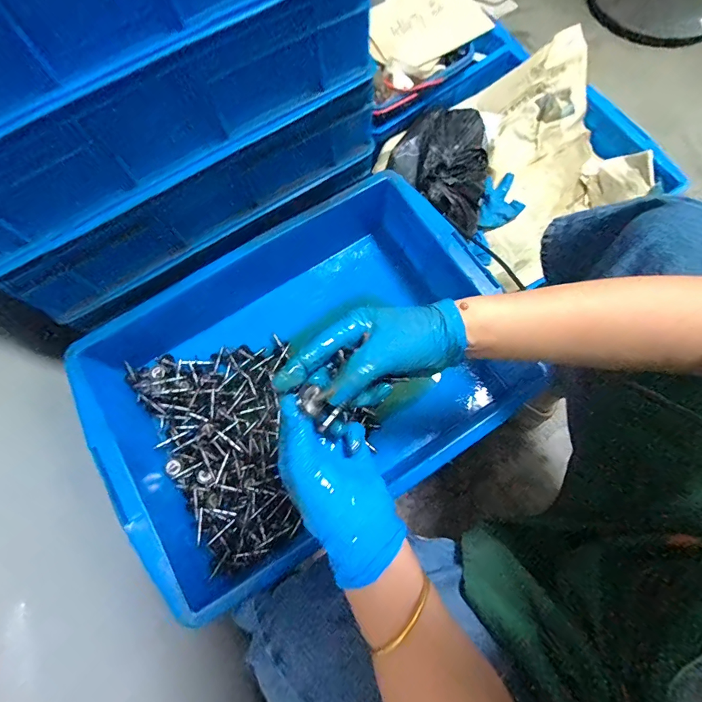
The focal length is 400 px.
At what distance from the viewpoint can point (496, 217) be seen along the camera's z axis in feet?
2.310

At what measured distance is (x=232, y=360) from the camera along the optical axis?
579 mm

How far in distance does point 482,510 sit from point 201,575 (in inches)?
19.89

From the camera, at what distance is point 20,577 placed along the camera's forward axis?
38.2 cm

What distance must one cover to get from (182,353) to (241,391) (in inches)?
4.42

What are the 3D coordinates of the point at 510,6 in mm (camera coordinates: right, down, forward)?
(410, -884, 1018)

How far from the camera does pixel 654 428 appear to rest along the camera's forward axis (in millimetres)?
409

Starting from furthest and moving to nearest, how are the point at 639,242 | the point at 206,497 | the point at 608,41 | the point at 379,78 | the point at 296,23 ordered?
the point at 608,41 → the point at 379,78 → the point at 206,497 → the point at 639,242 → the point at 296,23

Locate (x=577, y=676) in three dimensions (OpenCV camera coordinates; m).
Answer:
(0.170, 0.244, 0.298)

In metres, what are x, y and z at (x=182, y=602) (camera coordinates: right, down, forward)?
(-0.171, 0.255, 0.403)

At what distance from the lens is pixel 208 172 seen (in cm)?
49.9

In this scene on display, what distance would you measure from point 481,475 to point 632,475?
1.172 feet

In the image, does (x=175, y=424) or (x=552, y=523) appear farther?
(x=175, y=424)

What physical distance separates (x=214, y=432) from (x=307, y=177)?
0.371 m

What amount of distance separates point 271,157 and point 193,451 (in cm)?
40.2

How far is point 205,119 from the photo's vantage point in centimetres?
42.1

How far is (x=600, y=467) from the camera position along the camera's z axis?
0.440m

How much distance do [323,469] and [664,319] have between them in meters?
0.257

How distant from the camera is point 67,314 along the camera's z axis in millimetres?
484

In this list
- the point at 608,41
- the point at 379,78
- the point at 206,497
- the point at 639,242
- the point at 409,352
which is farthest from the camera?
the point at 608,41

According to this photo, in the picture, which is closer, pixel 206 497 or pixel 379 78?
pixel 206 497

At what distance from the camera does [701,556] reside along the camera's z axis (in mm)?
331

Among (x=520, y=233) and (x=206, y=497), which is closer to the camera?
(x=206, y=497)
